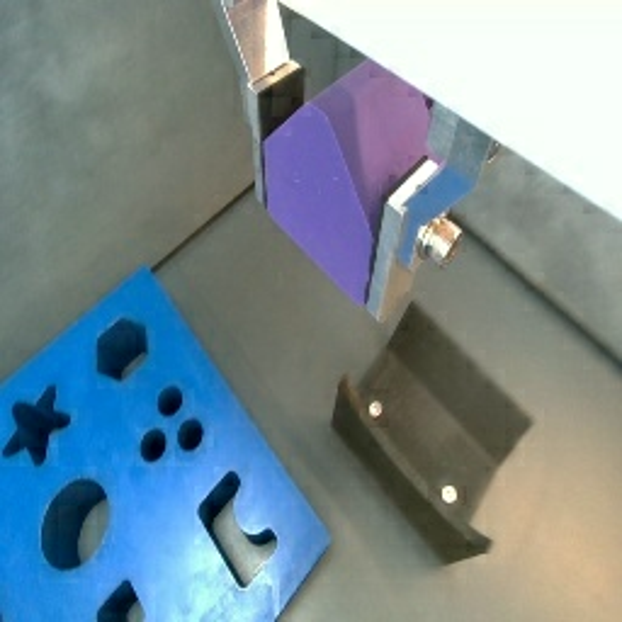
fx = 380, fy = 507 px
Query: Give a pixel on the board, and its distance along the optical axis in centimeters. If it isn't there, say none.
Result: x=137, y=477, 26.2 cm
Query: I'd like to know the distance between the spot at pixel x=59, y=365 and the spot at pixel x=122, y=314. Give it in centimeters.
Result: 5.4
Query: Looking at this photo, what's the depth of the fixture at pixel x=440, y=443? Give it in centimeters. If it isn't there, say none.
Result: 31.9
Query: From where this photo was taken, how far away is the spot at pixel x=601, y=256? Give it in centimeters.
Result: 35.4
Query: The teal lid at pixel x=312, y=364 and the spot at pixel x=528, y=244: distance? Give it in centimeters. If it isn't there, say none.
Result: none
